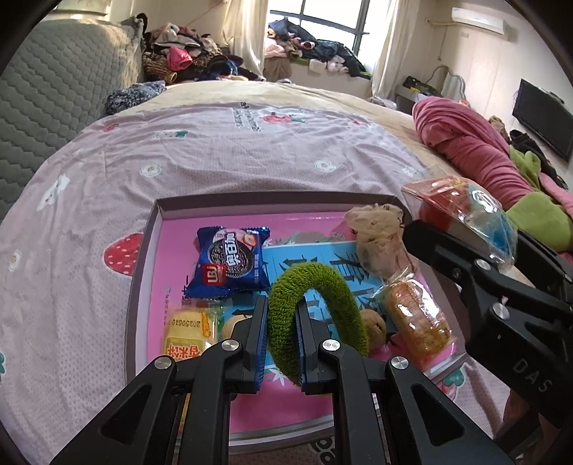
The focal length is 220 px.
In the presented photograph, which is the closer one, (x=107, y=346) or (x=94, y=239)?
(x=107, y=346)

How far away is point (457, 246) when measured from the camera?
0.078 meters

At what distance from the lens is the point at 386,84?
1988 millimetres

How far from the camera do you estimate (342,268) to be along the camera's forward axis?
21.8cm

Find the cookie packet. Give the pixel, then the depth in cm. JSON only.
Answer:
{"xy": [231, 263], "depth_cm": 17.6}

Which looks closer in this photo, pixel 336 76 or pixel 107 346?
pixel 107 346

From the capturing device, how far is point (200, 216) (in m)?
0.231

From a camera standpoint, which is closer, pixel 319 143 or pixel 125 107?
pixel 319 143

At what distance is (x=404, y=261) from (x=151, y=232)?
0.832 ft

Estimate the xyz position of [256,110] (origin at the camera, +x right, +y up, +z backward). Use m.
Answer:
(-0.073, 0.370, -0.525)

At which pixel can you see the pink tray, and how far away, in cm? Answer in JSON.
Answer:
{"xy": [143, 258], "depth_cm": 16.7}

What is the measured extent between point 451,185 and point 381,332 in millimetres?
119

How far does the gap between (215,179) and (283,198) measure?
9.9cm

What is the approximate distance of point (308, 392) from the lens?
67 mm

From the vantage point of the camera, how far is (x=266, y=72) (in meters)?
1.796

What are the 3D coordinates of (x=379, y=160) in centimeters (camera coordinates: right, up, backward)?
(20.0, 17.7, -40.8)

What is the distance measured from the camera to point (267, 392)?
13.4 centimetres

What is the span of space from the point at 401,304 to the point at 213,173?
26.6cm

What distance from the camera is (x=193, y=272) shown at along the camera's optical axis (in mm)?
191
